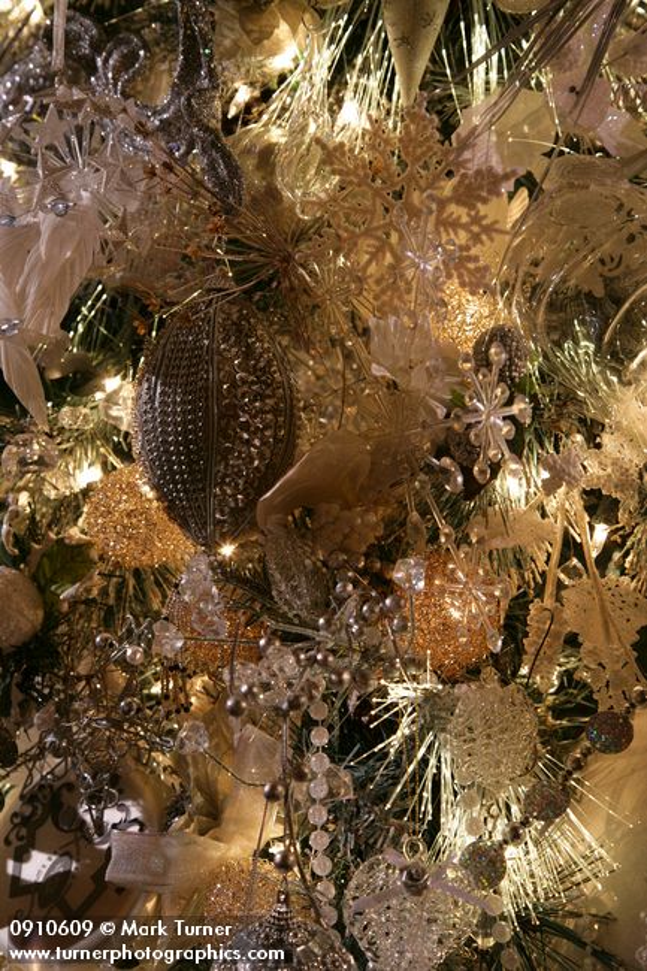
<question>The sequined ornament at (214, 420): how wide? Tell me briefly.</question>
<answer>Roughly 3.7 inches.</answer>
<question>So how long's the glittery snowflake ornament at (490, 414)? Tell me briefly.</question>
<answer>around 3.0 inches</answer>
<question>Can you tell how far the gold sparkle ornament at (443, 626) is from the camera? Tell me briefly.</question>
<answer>That's 43.5 inches.</answer>
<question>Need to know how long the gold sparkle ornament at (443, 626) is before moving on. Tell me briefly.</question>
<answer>Approximately 3.0 inches.</answer>
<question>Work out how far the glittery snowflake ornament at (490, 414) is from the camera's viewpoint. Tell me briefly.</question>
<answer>Approximately 41.6 inches.</answer>
